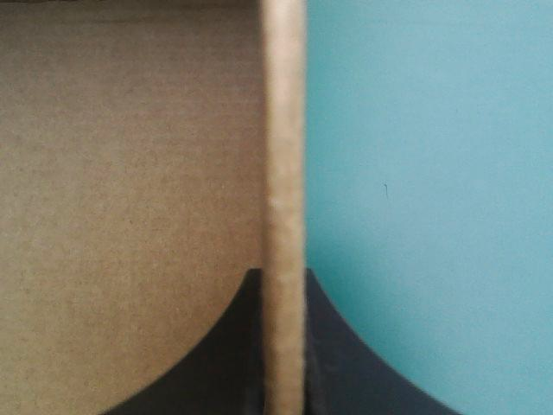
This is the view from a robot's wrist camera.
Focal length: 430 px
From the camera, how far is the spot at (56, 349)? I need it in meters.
0.151 m

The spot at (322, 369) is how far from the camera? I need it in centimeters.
7.3 cm

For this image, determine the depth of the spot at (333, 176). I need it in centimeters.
36.5 cm

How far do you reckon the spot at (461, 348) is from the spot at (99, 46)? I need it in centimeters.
29.9 cm

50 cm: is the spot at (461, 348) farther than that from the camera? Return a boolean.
false

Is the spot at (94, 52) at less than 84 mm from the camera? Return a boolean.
false

